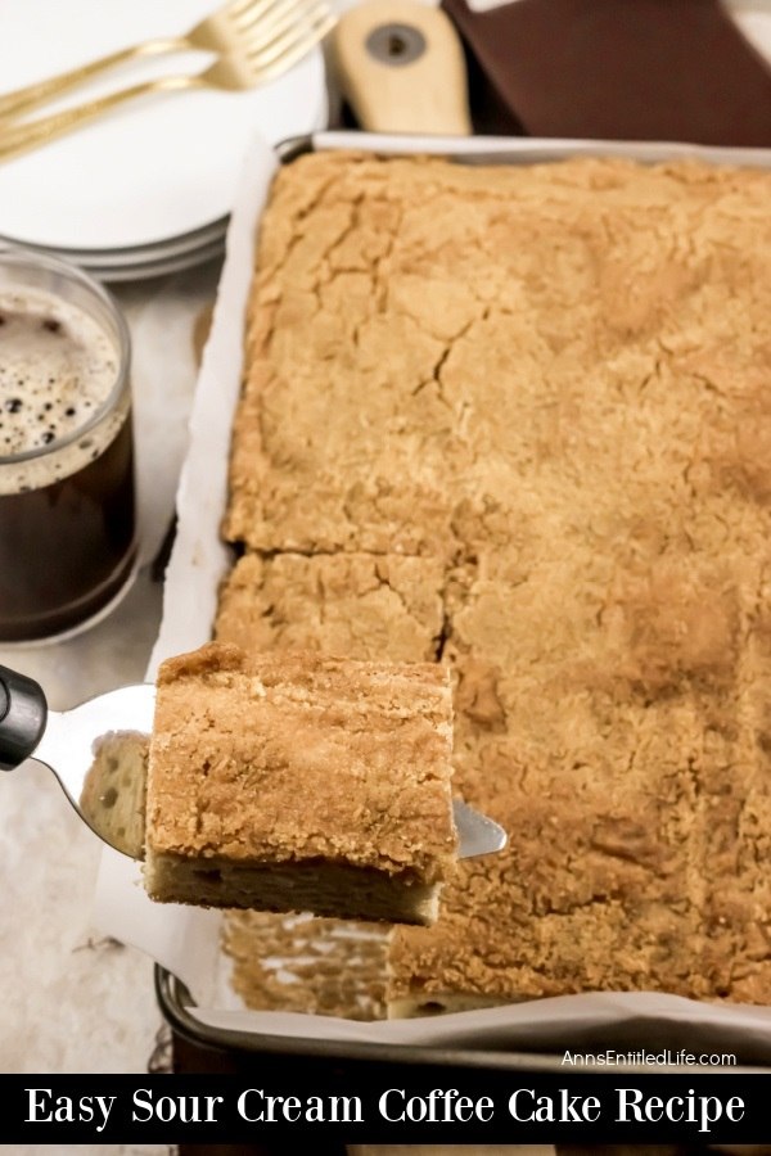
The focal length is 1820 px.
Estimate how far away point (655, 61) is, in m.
0.582
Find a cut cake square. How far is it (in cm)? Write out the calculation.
Pixel: (301, 786)
Opposite edges: (149, 763), (450, 807)
Size in pixels = √((450 - 149)² + (807 - 763)²) = 304 px
Real size ≈ 6.5 cm
Depth = focal length × real size / size in pixels = 1820 × 6.5 / 304 = 38.9 cm
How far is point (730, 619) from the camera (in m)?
0.472
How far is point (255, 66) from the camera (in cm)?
58.2
